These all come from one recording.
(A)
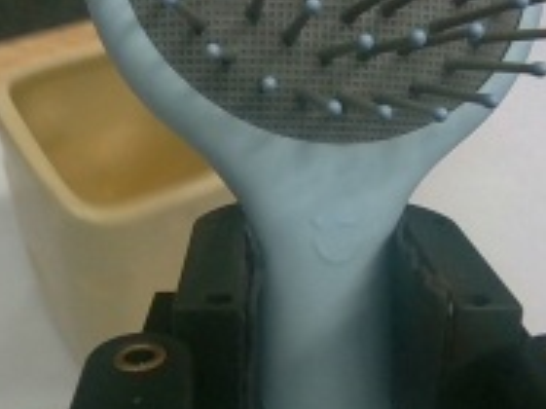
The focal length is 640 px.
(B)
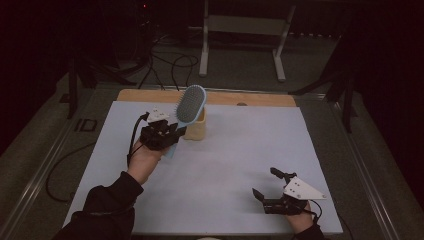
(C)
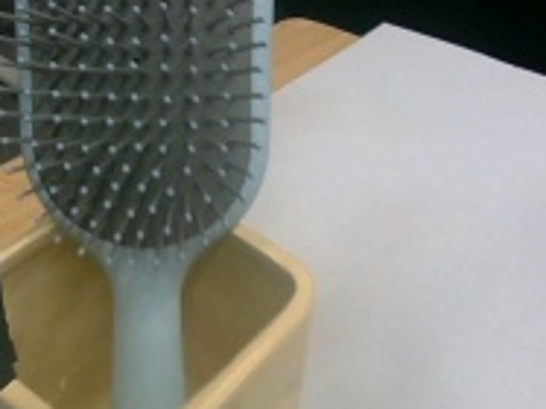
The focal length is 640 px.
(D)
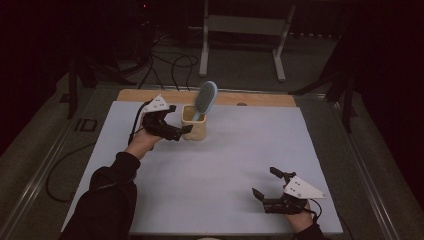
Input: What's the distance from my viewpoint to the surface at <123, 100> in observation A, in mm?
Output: 247 millimeters
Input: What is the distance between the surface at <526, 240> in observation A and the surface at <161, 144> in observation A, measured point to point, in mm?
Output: 208 millimeters
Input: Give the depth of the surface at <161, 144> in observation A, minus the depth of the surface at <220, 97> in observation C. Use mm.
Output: 100 millimeters
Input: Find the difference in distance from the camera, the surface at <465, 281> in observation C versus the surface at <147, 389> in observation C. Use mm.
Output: 153 millimeters
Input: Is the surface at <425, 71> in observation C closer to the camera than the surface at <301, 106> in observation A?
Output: no
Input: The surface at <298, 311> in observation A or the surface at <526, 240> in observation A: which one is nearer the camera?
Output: the surface at <298, 311> in observation A
